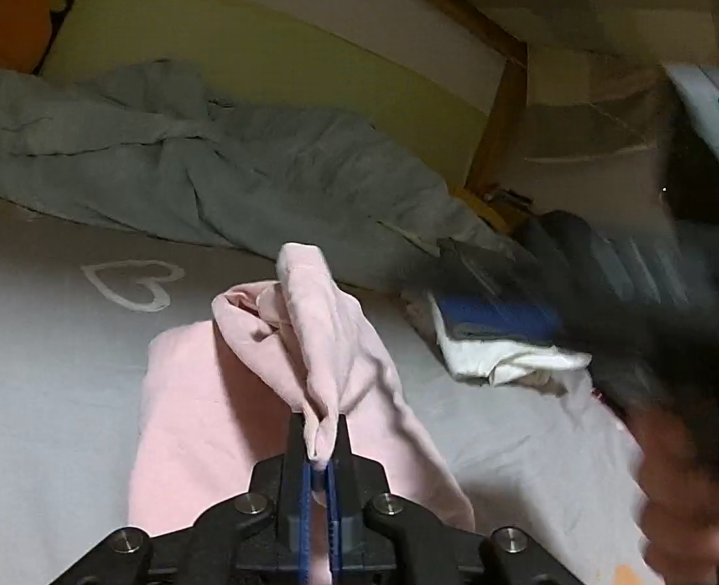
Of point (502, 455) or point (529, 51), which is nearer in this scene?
point (502, 455)

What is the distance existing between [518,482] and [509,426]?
0.09m

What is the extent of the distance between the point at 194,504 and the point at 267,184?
1.785 feet

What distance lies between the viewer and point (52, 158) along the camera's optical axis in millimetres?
454

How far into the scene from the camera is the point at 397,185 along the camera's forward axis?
86.6 centimetres

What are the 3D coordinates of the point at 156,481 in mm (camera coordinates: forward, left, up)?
(128, 78, -74)

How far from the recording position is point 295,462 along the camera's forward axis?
89 millimetres

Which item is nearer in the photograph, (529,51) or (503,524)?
(503,524)

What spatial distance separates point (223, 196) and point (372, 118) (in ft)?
2.57

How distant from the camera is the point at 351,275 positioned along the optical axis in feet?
1.99

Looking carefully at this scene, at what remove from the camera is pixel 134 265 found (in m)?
0.40

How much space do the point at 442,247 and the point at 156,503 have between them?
471mm

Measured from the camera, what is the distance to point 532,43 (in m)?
1.17

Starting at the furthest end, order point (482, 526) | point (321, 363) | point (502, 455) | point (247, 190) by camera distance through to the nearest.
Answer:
point (247, 190)
point (502, 455)
point (482, 526)
point (321, 363)

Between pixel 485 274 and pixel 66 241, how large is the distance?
1.508 ft

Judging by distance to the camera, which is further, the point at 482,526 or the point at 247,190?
the point at 247,190

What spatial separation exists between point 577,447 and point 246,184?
0.57 metres

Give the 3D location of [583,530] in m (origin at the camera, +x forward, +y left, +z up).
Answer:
(0.243, -0.189, -0.184)

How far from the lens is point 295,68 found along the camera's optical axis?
99.5cm

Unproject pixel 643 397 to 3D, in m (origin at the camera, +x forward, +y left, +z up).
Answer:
(0.478, -0.439, -0.147)

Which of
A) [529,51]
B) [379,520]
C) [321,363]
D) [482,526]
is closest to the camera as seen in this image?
[379,520]

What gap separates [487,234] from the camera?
790 mm

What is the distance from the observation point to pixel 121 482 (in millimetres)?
150
